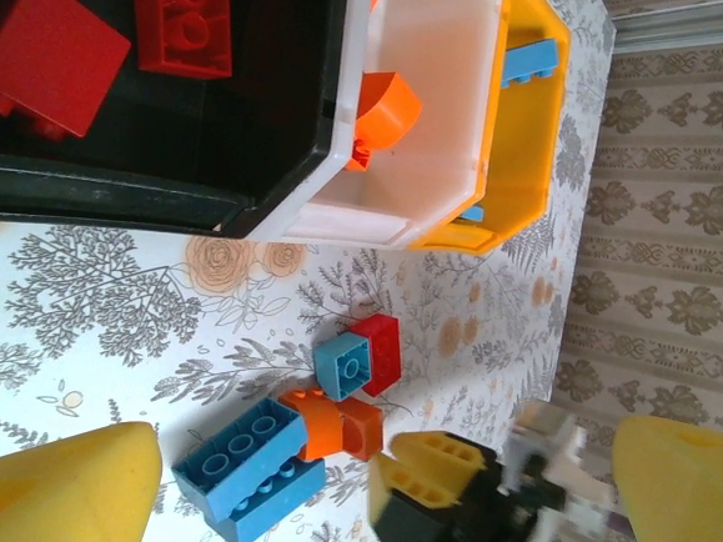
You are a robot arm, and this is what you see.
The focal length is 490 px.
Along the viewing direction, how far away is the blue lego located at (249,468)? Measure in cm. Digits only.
24.8
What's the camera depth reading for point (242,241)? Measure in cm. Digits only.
26.0
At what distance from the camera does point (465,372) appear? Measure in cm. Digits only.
48.7
